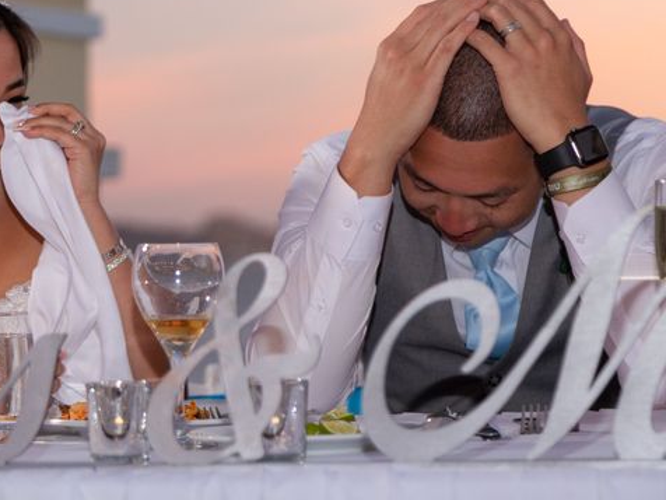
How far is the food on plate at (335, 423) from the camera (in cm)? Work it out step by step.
Endpoints: (306, 424), (356, 422)
Physical span ~ 5.1 cm
Span in pixels = sqrt((356 - 306)**2 + (424 - 422)**2) = 50 px
Focal length ~ 2120 px
Distance = focal length * physical span / span in pixels = 2120 * 5.1 / 50 = 216.2 cm
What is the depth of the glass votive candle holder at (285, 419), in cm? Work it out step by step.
Endpoints: (283, 380), (283, 461)
Physical span ~ 7.6 cm
Span in pixels = 461 - 380 = 81 px
Distance = focal length * physical span / span in pixels = 2120 * 7.6 / 81 = 198.9 cm
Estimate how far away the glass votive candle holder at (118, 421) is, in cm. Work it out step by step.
Endpoints: (118, 380), (117, 463)
Physical span ~ 7.8 cm
Span in pixels = sqrt((118 - 117)**2 + (463 - 380)**2) = 83 px
Distance = focal length * physical span / span in pixels = 2120 * 7.8 / 83 = 199.2 cm
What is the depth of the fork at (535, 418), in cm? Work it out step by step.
Endpoints: (534, 403), (534, 434)
Physical span ~ 3.3 cm
Span in pixels = 434 - 403 = 31 px
Distance = focal length * physical span / span in pixels = 2120 * 3.3 / 31 = 225.7 cm
